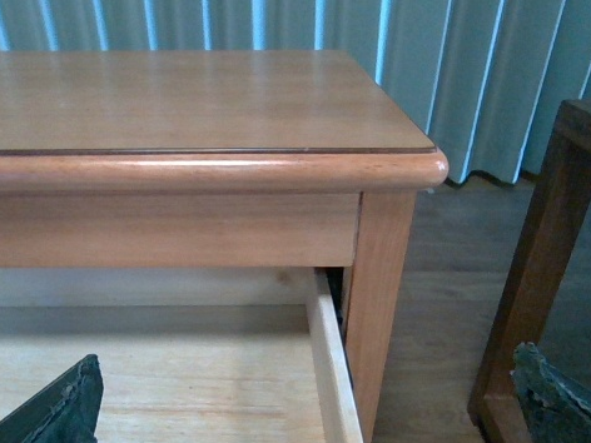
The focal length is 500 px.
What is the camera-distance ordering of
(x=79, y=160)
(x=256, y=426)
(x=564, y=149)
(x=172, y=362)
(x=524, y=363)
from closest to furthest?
(x=524, y=363) → (x=79, y=160) → (x=256, y=426) → (x=172, y=362) → (x=564, y=149)

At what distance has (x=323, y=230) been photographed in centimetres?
35.4

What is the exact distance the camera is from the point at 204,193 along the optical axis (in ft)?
1.077

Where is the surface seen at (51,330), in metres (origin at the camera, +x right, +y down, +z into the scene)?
(-0.234, 0.105, 0.456)

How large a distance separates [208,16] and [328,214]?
106.7cm

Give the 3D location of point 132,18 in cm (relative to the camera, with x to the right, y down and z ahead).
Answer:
(-40.0, -49.7, 122.1)

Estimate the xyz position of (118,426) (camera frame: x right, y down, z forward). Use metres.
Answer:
(-0.136, 0.158, 0.364)

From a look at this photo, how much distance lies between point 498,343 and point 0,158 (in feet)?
2.086

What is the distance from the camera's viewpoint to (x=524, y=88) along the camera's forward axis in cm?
138.2

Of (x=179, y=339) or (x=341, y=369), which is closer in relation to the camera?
(x=341, y=369)

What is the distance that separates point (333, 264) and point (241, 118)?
132 millimetres

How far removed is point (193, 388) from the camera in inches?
15.79

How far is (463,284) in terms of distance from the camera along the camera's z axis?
1060 mm

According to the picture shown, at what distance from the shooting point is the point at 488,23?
1.304m

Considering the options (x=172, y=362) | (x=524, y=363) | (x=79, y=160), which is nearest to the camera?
(x=524, y=363)

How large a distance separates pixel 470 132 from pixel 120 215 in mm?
1278

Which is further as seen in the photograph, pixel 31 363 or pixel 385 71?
pixel 385 71

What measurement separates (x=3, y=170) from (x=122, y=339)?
0.207 meters

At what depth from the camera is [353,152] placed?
0.330 meters

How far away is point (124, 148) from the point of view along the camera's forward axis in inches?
12.49

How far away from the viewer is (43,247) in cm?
34.2

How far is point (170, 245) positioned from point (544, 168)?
44.9 cm
